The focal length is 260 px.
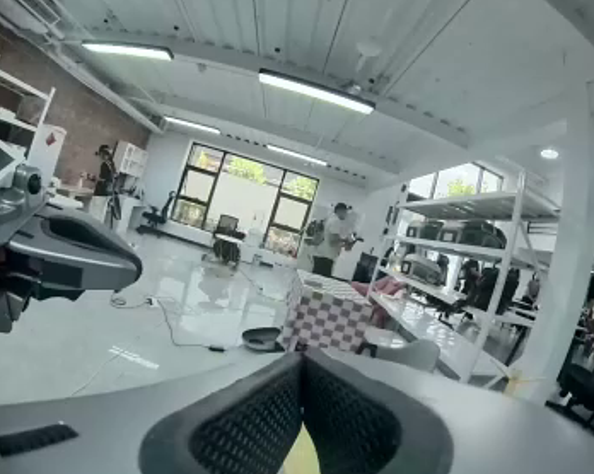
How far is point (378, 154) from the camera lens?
429.6 centimetres

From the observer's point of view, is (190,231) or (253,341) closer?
(253,341)

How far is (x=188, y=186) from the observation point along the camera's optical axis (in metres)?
5.32

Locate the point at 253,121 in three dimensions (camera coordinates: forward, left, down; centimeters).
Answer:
(420.0, 76.8, -199.0)

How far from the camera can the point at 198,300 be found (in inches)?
118.92

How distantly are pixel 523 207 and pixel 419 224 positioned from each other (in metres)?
1.32

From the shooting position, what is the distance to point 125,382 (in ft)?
4.44

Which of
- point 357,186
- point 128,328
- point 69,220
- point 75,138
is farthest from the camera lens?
point 357,186

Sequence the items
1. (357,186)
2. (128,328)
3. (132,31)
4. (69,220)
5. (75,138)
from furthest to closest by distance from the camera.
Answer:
(357,186) > (75,138) > (132,31) > (128,328) > (69,220)

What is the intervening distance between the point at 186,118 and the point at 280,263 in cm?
358.2

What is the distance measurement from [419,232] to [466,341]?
4.259 feet

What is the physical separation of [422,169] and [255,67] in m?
2.91

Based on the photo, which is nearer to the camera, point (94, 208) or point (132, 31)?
point (132, 31)

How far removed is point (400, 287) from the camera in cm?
379.1

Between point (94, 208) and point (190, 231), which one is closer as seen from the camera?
point (94, 208)

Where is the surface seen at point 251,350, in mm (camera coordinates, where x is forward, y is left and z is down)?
(2284, 421, 1050)

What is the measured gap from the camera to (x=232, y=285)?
4044mm

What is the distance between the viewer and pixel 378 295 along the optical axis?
10.156 feet

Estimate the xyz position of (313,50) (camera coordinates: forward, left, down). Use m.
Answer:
(2.117, -0.141, -1.785)

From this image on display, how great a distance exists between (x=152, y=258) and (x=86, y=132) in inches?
103.07

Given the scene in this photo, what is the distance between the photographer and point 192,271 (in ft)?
13.23

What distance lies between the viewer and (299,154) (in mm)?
4715

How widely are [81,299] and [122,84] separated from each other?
4117 mm
